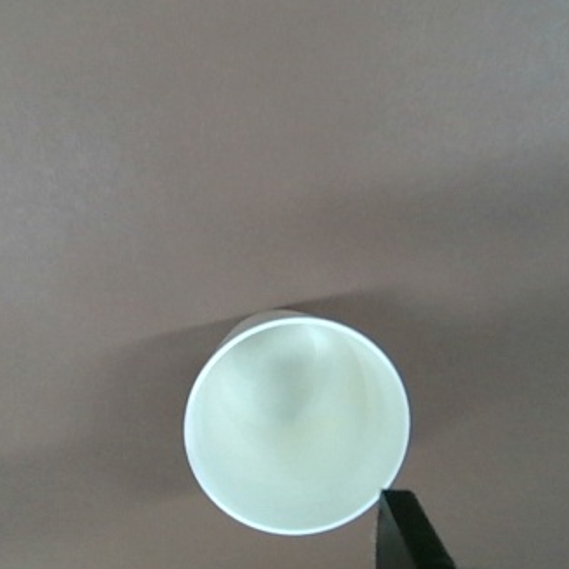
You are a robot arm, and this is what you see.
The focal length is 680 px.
<question>left or right of the jaws: the cup</question>
<answer>right</answer>
<question>Along the approach direction, how far must the gripper still advance to reach the cup? In millimeters, please. Digits only.</question>
<answer>148</answer>
